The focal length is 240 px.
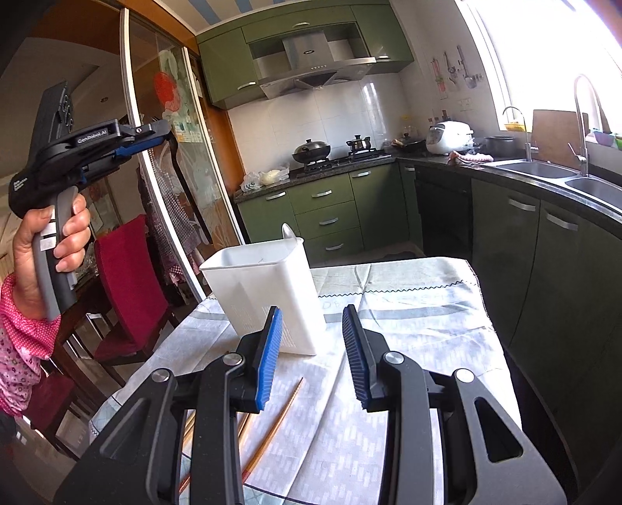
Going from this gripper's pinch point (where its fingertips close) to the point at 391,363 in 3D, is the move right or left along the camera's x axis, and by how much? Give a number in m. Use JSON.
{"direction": "right", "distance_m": 0.027}

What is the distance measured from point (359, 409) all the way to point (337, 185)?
1632 mm

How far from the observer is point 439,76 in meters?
1.257

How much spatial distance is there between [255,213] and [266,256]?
5.013ft

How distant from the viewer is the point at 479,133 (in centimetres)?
115.0

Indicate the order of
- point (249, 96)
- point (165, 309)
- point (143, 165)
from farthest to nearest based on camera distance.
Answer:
point (249, 96), point (165, 309), point (143, 165)

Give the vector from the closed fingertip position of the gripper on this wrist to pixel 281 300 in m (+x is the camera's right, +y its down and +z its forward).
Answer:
(-0.034, 0.015, 0.148)

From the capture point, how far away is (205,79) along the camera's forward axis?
1.429 metres

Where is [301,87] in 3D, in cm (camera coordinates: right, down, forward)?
(-7.1, -146.9, 171.4)

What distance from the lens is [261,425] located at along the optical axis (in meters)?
0.231

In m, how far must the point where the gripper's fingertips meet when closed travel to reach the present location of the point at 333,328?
0.245

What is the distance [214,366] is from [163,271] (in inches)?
61.82

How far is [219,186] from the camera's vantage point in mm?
1559

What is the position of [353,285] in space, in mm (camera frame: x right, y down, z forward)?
(84, 56, 451)

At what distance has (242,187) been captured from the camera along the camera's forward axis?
189.6cm

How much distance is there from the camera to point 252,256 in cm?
33.3

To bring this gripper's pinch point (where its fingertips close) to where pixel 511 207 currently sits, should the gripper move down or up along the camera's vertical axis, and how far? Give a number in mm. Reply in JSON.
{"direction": "up", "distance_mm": 208}

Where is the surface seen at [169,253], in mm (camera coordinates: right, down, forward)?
(-779, -19, 1175)

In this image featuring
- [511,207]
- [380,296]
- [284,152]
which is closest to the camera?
[380,296]

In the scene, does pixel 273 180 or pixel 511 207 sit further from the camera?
pixel 273 180

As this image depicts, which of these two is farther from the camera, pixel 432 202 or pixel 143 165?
pixel 432 202

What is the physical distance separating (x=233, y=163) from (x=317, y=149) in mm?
759

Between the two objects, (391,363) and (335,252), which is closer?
(391,363)

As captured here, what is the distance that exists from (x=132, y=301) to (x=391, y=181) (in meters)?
1.833

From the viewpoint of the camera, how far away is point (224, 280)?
0.961 ft

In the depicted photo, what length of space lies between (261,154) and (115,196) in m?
1.967

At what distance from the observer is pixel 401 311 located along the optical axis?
0.349 m
